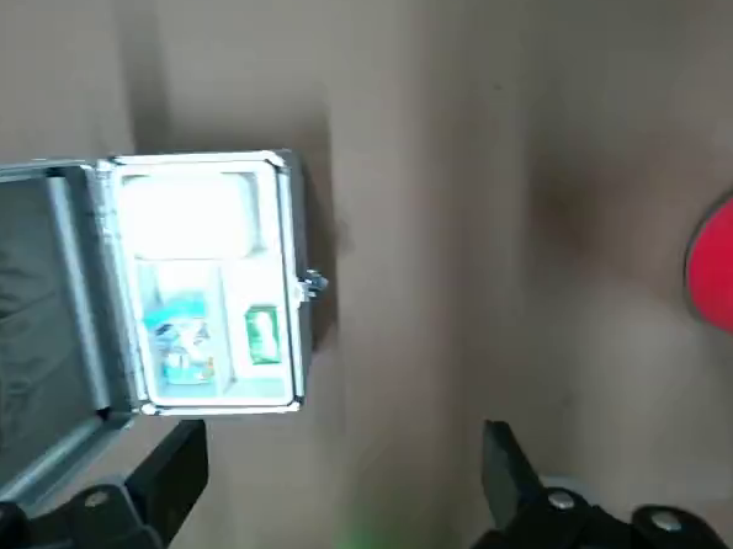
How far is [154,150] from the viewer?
20.58 inches

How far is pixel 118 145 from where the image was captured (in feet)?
1.710

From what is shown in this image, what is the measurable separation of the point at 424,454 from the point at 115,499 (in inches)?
23.10

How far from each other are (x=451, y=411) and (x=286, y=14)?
502 mm

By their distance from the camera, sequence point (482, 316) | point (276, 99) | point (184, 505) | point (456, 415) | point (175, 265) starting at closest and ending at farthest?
point (184, 505), point (175, 265), point (276, 99), point (482, 316), point (456, 415)

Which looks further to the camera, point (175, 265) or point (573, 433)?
point (573, 433)

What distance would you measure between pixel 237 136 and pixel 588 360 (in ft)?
1.644

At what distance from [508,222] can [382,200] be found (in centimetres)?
14.8

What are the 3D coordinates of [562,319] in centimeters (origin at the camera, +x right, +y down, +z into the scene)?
(24.1, 5.5, 58.4)

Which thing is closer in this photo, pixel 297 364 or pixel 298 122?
pixel 297 364

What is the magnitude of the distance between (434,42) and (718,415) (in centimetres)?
60.0

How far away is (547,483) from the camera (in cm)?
65.0

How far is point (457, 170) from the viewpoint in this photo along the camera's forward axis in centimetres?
53.3

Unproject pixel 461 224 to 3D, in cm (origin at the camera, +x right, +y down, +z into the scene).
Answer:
(10.9, -5.8, 55.0)

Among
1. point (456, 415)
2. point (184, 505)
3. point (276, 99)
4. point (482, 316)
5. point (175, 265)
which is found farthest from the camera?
point (456, 415)

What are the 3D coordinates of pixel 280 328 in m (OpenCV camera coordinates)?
(-0.083, 0.051, 0.460)

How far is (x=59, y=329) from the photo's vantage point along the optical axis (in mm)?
409

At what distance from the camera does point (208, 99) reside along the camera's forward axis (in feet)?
1.669

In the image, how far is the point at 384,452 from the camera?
63.4cm

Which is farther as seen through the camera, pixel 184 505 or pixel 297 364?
pixel 297 364

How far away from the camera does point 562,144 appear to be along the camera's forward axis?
1.723 feet

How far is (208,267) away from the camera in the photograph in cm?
46.2

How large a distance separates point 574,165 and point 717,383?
355mm
